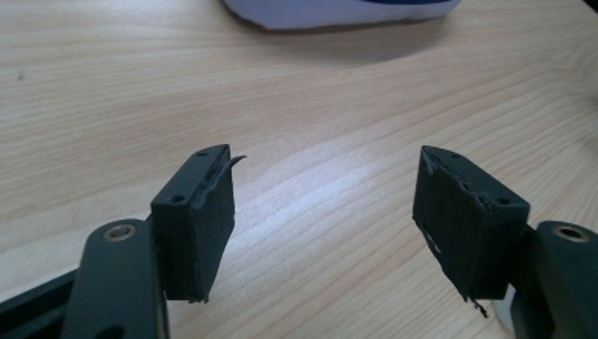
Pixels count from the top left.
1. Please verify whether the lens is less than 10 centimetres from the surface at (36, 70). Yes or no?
No
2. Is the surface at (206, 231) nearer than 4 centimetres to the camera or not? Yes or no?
No
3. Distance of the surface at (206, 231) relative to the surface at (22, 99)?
About 12.8 centimetres
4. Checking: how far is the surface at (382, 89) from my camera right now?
About 22.6 centimetres
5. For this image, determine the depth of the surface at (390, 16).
About 24.1 centimetres
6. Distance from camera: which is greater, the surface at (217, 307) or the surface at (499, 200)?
The surface at (217, 307)
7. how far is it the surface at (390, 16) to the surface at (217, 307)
About 22.0 centimetres
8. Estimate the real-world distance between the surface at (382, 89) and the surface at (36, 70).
About 19.1 centimetres
